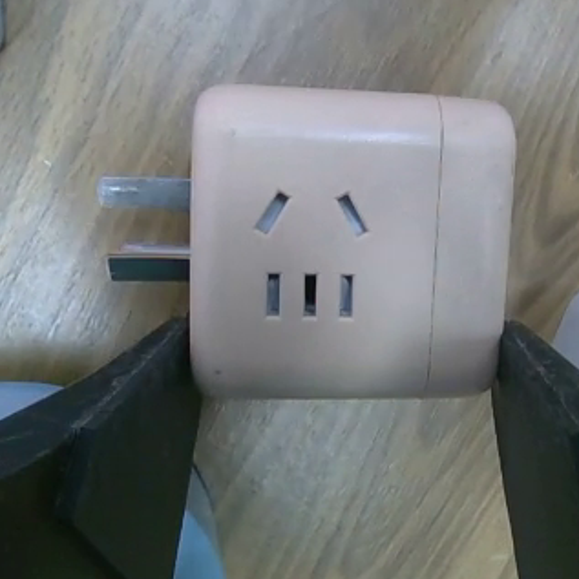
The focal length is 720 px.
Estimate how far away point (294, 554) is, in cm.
19.6
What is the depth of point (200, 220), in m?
0.12
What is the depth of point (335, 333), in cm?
12.7
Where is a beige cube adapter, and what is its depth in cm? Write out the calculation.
Position in the image: (349, 212)
Edge pixels: (192, 239), (506, 253)
Span in pixels = √((506 - 192)² + (253 - 239)²) = 314 px
Actual span ≈ 5.6 cm
Depth = focal length · actual span / span in pixels = 720 · 5.6 / 314 = 12.8 cm
